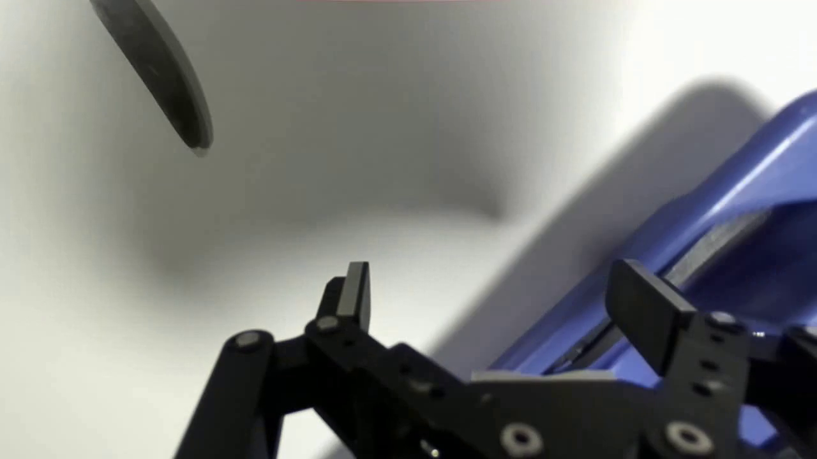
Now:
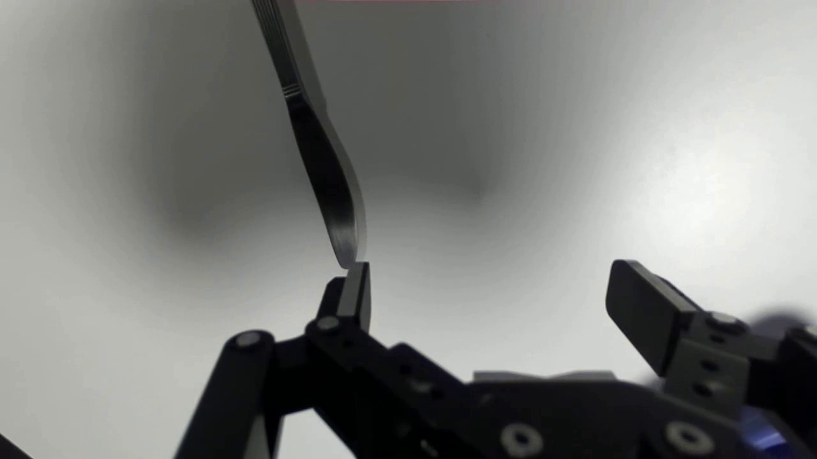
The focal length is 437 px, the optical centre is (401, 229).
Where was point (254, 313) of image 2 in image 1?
[120, 228]
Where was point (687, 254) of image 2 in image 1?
[576, 31]
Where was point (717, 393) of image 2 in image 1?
on the gripper
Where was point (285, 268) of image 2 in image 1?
[133, 166]
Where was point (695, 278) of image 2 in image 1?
[594, 62]
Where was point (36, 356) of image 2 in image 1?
out of view
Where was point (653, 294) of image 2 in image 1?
on the gripper
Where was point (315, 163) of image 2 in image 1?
[116, 21]
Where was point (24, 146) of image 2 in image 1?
out of view
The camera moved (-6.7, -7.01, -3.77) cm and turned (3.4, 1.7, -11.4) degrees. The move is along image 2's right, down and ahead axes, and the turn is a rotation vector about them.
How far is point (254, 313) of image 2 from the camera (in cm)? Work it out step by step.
Match in image 1: (120, 228)
Lens distortion: small
With the camera's turn undone = (120, 228) rotated by (-3.4, -1.7, 11.4) degrees = (105, 196)
Disparity in x = 105 − 254 = -149 px
Pixels from centre = 105 − 401 = -296 px
Depth = (focal length × move right − pixels from centre × move ahead) ÷ disparity = (437 × (-6.7) − (-296) × (-3.77)) ÷ (-149) = (-2927.9 − 1115.92) ÷ (-149) = -4043.82 ÷ (-149) = 27.1 cm
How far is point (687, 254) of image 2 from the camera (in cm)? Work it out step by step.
Match in image 1: (576, 31)
Lens distortion: small
With the camera's turn undone = (576, 31) rotated by (-3.4, -1.7, 11.4) degrees = (589, 99)
Disparity in y = 99 − 254 = -155 px
Pixels from centre = 99 − 229 = -130 px
Depth = (focal length × move down − pixels from centre × move ahead) ÷ disparity = (437 × (-7.01) − (-130) × (-3.77)) ÷ (-155) = (-3063.37 − 490.1) ÷ (-155) = -3553.47 ÷ (-155) = 22.9 cm
